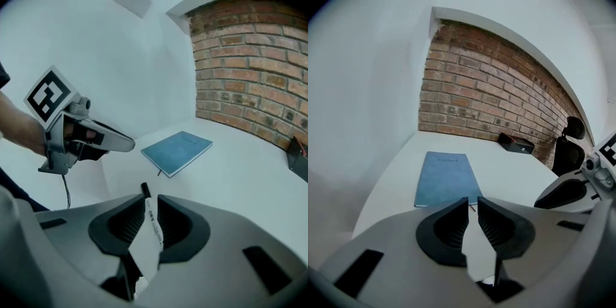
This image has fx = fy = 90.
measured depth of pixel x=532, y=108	543 mm
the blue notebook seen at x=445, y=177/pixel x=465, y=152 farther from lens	pixel x=465, y=152
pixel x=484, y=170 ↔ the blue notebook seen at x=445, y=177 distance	150 mm
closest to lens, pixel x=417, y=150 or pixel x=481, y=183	pixel x=481, y=183
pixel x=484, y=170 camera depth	318 mm
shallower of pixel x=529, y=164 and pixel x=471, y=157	pixel x=471, y=157
